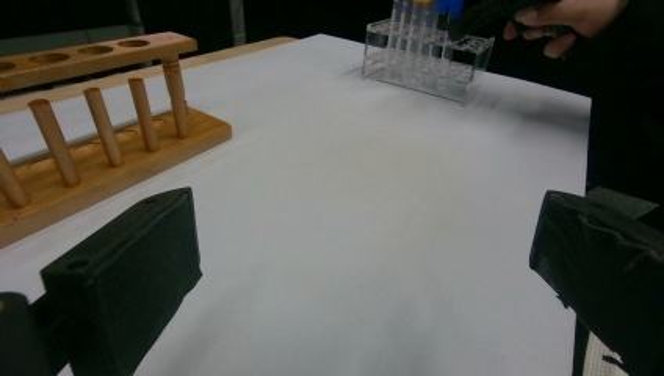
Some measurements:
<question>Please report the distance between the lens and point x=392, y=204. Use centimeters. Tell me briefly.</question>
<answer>The estimated depth of point x=392, y=204 from the camera is 26.4 centimeters.</answer>
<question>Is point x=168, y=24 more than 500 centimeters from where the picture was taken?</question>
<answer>No</answer>
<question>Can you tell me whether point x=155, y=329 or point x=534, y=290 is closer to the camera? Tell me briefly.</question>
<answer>Comparing point x=155, y=329 with point x=534, y=290, the nearer to the camera is point x=155, y=329.</answer>
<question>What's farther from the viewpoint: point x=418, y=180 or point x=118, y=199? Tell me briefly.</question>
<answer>Seen from the camera, of point x=418, y=180 and point x=118, y=199 the further one is point x=418, y=180.</answer>
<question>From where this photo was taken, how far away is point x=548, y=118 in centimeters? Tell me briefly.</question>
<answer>Point x=548, y=118 appears at a camera distance of 43.1 centimeters.</answer>
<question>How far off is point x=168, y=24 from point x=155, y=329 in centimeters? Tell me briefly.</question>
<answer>distance from point x=155, y=329 to point x=168, y=24 is roughly 254.8 centimeters</answer>
